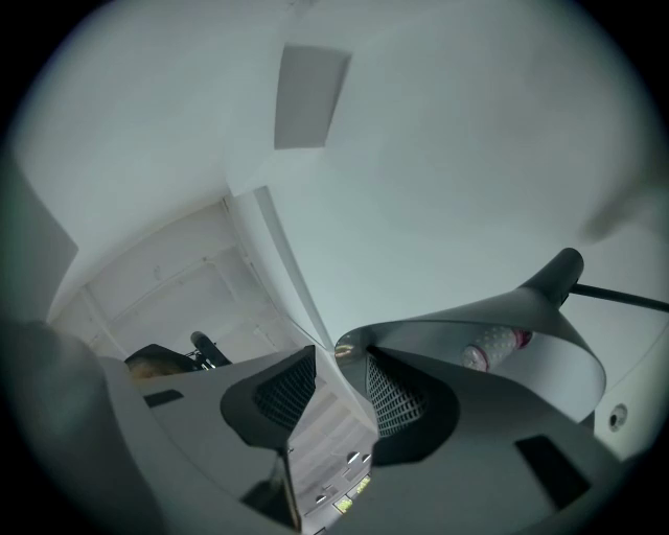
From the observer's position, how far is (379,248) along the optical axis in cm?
37.5

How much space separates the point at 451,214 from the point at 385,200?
130 mm

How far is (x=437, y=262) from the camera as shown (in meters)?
0.284

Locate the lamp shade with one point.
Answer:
(471,320)

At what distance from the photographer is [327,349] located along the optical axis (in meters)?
1.117

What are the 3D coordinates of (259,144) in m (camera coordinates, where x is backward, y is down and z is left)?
(-0.263, -0.265, 0.175)

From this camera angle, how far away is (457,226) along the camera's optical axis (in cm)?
22.5

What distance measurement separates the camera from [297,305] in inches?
40.96

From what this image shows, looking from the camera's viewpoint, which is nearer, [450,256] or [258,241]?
[450,256]

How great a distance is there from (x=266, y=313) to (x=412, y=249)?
1845mm

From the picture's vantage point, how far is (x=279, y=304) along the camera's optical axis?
1.597 m

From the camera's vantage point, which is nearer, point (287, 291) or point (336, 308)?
point (336, 308)

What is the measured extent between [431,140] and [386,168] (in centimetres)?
9.6

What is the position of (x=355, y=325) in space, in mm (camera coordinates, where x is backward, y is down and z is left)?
(-687, 260, -66)

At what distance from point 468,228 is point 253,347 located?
2.355 metres

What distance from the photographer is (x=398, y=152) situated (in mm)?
229

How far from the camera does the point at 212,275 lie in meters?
1.262

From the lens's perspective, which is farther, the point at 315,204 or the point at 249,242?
the point at 249,242
